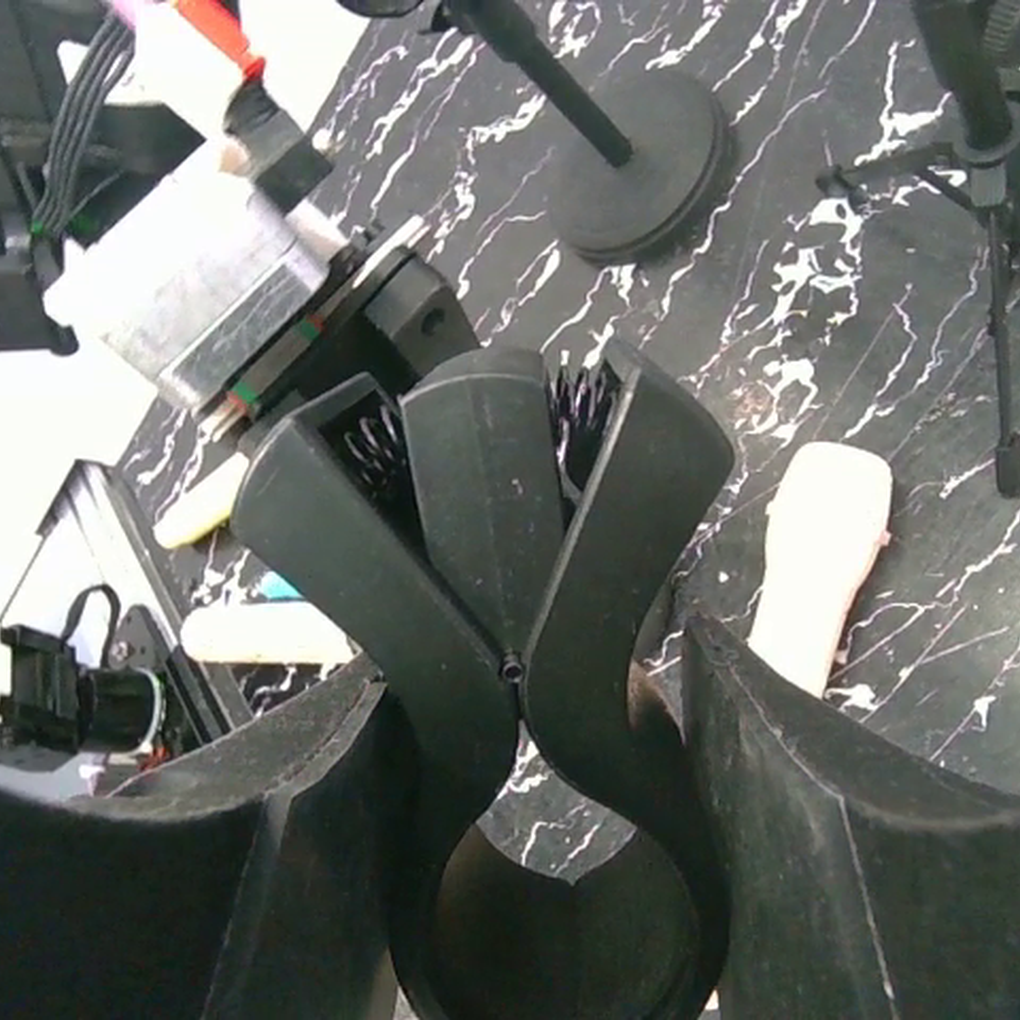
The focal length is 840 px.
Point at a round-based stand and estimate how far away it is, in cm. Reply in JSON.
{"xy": [619, 213], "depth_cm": 46.1}
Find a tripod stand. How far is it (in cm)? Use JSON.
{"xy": [1010, 126], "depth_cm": 26.9}
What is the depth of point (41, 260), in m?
0.23
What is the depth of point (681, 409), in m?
0.10
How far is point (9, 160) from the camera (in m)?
0.22
